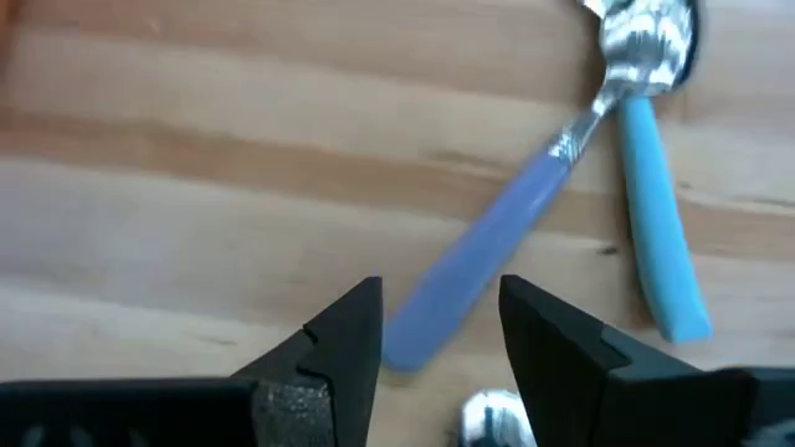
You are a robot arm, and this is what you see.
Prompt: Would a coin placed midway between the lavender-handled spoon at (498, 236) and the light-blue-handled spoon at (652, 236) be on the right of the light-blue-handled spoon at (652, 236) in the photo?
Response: no

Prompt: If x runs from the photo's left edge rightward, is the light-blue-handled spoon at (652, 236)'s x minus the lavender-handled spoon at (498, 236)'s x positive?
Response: yes

